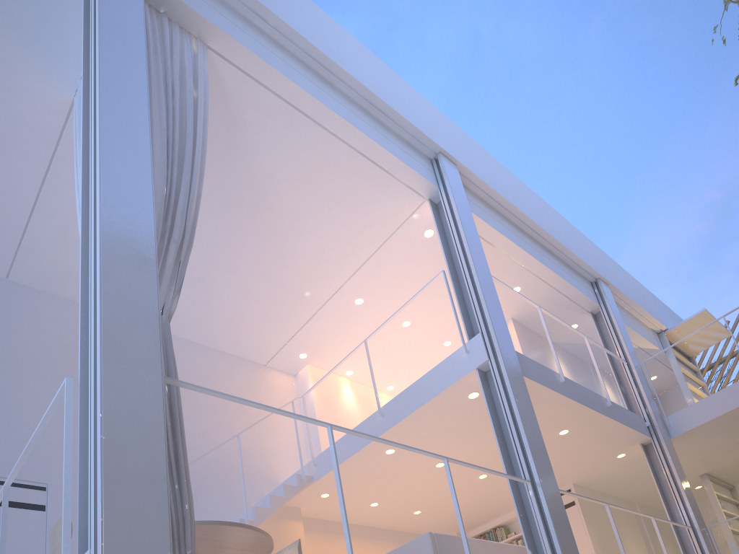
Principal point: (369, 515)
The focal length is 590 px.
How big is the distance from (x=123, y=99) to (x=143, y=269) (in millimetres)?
646

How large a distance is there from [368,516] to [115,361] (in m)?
3.26

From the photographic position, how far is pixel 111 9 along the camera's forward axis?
1.92 m

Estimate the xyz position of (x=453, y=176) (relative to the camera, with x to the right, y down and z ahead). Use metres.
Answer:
(0.48, -1.92, 3.37)

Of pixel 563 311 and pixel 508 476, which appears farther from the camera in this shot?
pixel 563 311

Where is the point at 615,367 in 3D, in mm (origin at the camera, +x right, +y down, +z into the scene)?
(1851, -1117, 4474)

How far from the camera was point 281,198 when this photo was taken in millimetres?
3229

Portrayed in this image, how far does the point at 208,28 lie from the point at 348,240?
130 cm

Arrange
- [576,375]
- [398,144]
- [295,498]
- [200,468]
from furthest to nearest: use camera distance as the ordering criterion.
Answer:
1. [576,375]
2. [295,498]
3. [200,468]
4. [398,144]

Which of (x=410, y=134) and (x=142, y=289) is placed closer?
(x=142, y=289)

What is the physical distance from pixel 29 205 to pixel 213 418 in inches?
59.4

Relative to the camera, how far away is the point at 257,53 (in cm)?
257

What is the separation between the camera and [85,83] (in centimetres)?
192

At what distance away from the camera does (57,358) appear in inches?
135

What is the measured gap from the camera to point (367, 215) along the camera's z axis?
3.43 metres

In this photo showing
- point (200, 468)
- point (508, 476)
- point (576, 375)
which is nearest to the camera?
point (508, 476)

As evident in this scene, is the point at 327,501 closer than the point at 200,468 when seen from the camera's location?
No

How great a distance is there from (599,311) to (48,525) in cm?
412

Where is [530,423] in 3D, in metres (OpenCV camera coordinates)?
(0.76, -0.43, 2.78)

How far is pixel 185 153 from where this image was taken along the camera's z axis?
2087 mm

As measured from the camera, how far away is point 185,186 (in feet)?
6.59

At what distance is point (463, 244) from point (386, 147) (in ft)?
2.07

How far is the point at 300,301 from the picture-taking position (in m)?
3.98
